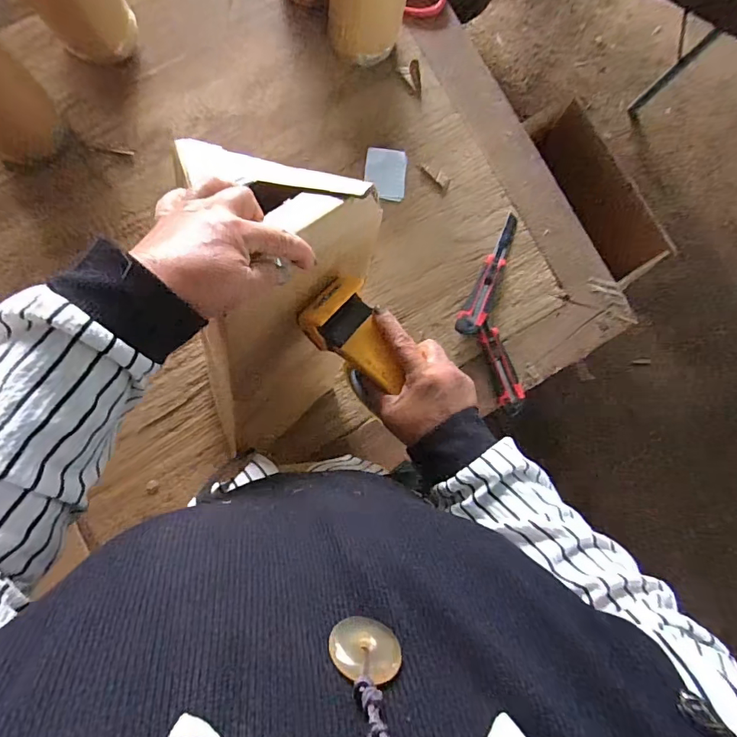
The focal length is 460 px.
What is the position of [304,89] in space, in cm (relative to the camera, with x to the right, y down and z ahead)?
(-10.1, -44.5, 74.0)

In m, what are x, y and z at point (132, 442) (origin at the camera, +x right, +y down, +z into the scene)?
(-0.350, 0.109, 0.691)

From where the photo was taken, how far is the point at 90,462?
289 mm

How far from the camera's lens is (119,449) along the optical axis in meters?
0.690

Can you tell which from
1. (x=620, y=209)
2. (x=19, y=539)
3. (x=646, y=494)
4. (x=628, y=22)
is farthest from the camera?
(x=646, y=494)

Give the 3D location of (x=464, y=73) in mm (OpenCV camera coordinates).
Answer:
(157, -482, 758)

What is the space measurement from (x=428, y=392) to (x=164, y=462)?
0.473 m

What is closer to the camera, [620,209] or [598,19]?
[620,209]

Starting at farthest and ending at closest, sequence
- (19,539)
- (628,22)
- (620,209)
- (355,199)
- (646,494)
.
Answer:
(646,494)
(628,22)
(620,209)
(355,199)
(19,539)

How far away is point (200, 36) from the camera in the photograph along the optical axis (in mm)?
723

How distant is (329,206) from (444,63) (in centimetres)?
53.7

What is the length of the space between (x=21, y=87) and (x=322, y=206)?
1.626ft

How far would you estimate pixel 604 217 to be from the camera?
93.9 centimetres

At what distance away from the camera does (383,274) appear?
736 mm

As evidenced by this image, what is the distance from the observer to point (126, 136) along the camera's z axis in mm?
713

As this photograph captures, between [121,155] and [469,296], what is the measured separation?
579 mm

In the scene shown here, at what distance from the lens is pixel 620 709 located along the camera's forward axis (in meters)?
0.180

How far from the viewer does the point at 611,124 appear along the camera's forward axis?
1460 mm

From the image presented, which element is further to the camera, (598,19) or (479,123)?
(598,19)

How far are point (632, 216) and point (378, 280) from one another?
1.789ft

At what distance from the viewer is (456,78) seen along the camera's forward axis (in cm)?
75.9

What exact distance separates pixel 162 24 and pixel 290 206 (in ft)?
1.863
